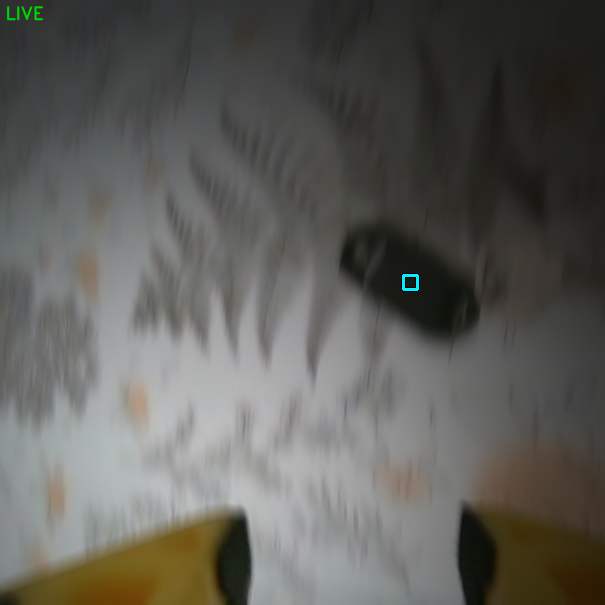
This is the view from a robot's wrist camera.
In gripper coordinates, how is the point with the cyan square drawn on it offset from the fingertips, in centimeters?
1.8cm to the right, 1.6cm up, 8.3cm forward

